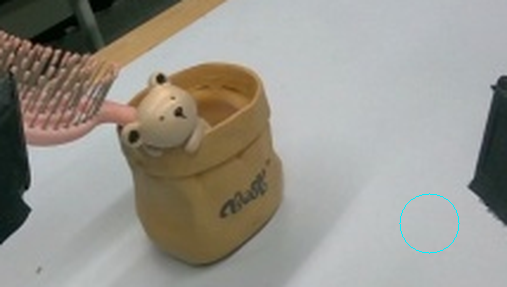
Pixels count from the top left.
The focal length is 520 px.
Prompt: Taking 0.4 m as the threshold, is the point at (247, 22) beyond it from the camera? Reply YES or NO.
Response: YES

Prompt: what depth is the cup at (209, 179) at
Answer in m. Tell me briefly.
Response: Around 0.24 m.

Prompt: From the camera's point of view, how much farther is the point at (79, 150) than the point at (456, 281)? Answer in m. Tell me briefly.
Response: The point at (79, 150) is 0.14 m farther back.

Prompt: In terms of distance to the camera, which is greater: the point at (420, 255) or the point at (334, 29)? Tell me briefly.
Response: That's the point at (334, 29).

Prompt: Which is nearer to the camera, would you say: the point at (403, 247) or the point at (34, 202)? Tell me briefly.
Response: The point at (403, 247), by the look of it.

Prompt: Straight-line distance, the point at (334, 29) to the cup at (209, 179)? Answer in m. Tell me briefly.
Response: Straight line: 0.27 m.

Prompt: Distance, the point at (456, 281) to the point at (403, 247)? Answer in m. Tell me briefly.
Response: I get 0.03 m.

